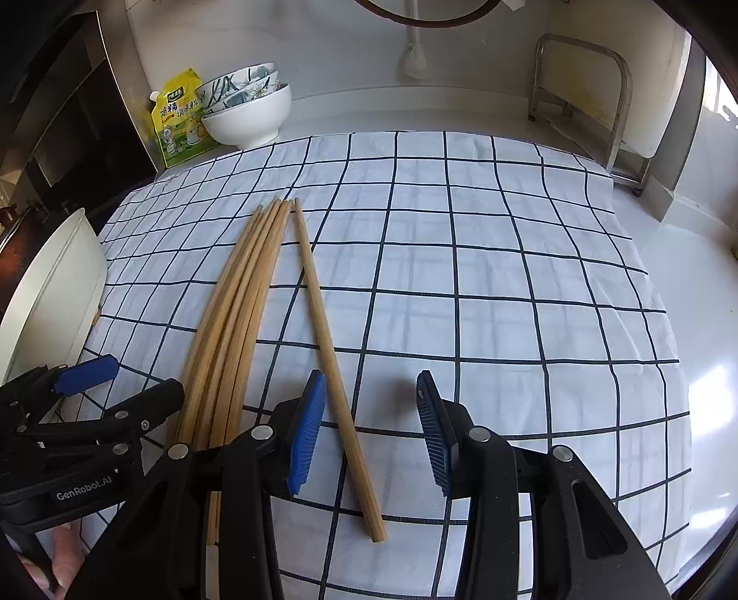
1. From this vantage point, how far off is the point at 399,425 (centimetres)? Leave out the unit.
12.0
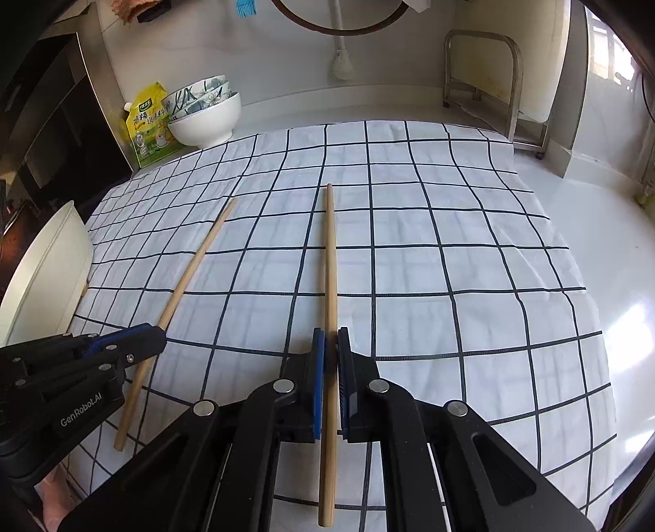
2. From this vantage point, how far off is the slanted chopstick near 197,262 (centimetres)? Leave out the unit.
18.2
